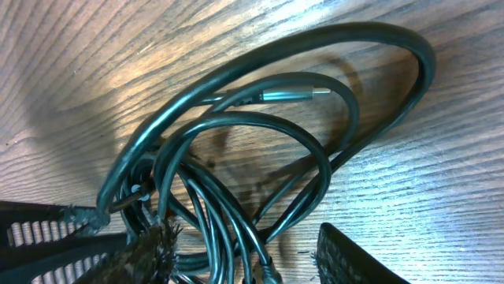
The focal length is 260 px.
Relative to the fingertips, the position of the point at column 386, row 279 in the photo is lower.
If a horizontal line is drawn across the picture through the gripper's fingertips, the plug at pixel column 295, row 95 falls above it.
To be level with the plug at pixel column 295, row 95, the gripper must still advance 2.9 centimeters.
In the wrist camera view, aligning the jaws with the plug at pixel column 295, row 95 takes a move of 1.8 centimeters to the right and 4.5 centimeters up.
